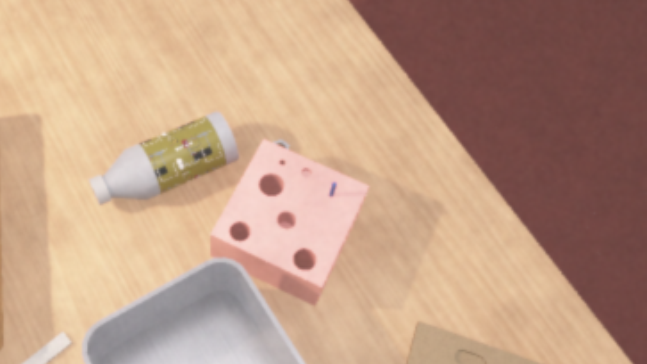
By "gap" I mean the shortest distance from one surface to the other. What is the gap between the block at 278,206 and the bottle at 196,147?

2.0 cm

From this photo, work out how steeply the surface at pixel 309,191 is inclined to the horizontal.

0 degrees

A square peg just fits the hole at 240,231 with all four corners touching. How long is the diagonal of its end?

2.1 cm

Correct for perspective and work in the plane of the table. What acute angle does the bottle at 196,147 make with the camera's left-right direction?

30 degrees

